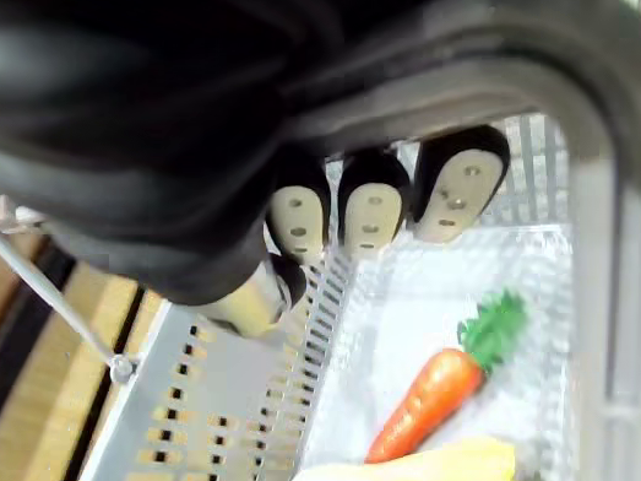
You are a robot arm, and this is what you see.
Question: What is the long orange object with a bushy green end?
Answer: It is a carrot, probably a toy one.

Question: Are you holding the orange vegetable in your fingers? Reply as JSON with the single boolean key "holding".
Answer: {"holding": false}

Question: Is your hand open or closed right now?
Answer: Open, fingers extended

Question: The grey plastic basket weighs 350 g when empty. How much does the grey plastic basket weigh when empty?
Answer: The grey plastic basket weighs 350 g when empty.

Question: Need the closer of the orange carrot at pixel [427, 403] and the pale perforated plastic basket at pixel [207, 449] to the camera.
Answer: The pale perforated plastic basket

